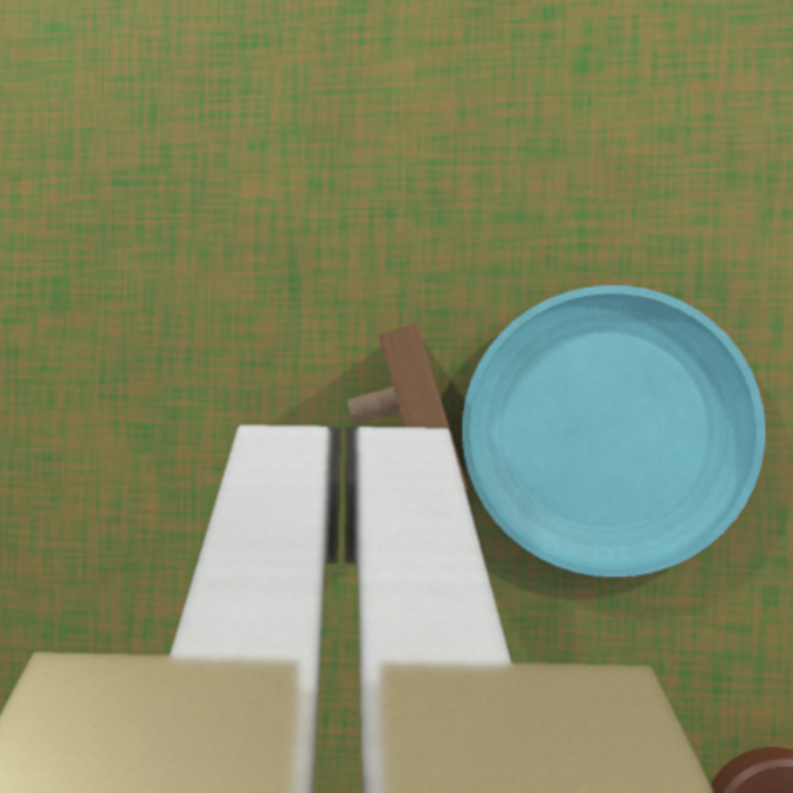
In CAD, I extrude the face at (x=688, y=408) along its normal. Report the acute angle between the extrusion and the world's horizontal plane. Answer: 90°
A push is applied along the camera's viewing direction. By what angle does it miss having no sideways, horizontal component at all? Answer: 2°
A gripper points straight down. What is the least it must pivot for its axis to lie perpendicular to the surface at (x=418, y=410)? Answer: 0°
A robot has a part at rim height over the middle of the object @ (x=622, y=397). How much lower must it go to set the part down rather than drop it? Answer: 1.6 centimetres
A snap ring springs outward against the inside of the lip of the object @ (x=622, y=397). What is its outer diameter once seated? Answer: 17.9 centimetres
